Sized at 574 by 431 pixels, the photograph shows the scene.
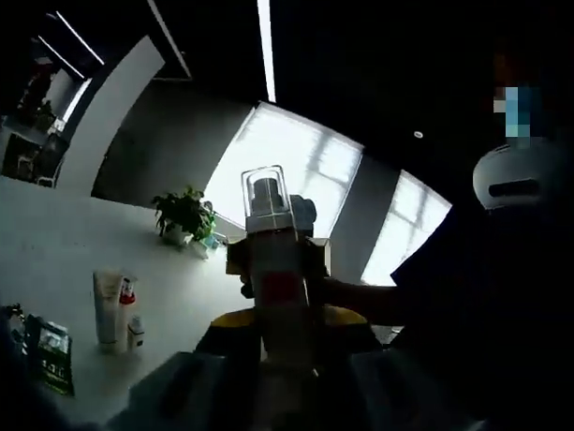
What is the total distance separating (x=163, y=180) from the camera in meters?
2.499

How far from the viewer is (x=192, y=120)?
2.592 metres

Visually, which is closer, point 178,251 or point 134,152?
point 178,251

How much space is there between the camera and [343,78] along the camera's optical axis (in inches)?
75.71

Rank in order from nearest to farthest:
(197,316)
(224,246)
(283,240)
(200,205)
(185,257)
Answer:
(283,240) → (197,316) → (185,257) → (200,205) → (224,246)

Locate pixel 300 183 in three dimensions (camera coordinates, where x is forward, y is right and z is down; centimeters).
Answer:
(260.2, 17.4, -43.0)

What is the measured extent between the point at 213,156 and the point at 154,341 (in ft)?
8.584

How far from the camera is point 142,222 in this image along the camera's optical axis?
100.3 cm

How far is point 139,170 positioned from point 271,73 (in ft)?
8.094

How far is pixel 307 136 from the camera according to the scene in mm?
2653

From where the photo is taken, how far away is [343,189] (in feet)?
8.527

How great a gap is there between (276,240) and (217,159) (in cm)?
275.1

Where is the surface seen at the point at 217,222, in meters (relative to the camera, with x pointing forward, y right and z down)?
(2.486, -0.911, 0.091)

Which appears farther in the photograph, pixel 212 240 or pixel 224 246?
pixel 224 246

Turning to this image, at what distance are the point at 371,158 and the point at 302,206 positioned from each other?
2.771m

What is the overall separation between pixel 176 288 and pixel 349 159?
2.629 meters

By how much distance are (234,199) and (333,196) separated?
133.1 centimetres

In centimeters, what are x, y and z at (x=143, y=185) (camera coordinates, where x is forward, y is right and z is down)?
(246.8, -223.8, -47.7)

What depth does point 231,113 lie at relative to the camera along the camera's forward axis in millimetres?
2613

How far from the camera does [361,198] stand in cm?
254.6

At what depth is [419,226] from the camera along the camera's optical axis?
8.382 feet

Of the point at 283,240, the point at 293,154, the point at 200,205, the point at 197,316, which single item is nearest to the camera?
the point at 283,240

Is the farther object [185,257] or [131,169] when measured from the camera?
[131,169]
